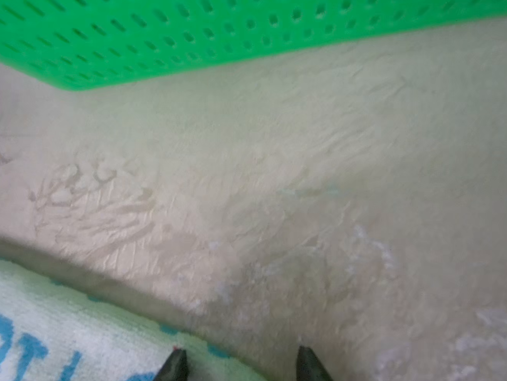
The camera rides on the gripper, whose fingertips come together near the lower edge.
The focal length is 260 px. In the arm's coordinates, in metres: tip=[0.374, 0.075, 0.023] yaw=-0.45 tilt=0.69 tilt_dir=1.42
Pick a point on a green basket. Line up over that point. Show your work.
Green basket: at (82, 39)
Where the gripper would land: (240, 364)
Error right in the image ≈ -0.048 m
Error up in the image ≈ 0.108 m
Image right, in the arm's axes = (cos(yaw), sin(yaw)) = (cos(-0.45), sin(-0.45)) = (0.900, -0.435)
Image up, in the arm's axes = (-sin(yaw), cos(yaw)) = (0.435, 0.900)
Move = error right × image right + error up × image up = -0.048 × (0.900, -0.435) + 0.108 × (0.435, 0.900) = (0.004, 0.118) m
Goal = tip + move = (0.374, 0.075) + (0.004, 0.118) = (0.378, 0.193) m
Length of the move = √(0.004² + 0.118²) = 0.118 m
Lined up to begin with (within 0.02 m)? 0.118 ≥ 0.02, so no
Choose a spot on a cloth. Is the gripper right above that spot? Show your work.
Cloth: at (15, 366)
Where the gripper would land: (240, 364)
Error right in the image ≈ -0.102 m
Error up in the image ≈ -0.006 m
Image right, in the arm's axes = (cos(yaw), sin(yaw)) = (cos(-0.45), sin(-0.45)) = (0.900, -0.435)
Image up, in the arm's axes = (-sin(yaw), cos(yaw)) = (0.435, 0.900)
Move = error right × image right + error up × image up = -0.102 × (0.900, -0.435) + (-0.006) × (0.435, 0.900) = (-0.094, 0.039) m
Goal = tip + move = (0.374, 0.075) + (-0.094, 0.039) = (0.280, 0.114) m
Length of the move = √((-0.094)² + 0.039²) = 0.102 m
Lined up (within 0.02 m)? 0.102 ≥ 0.02, so no
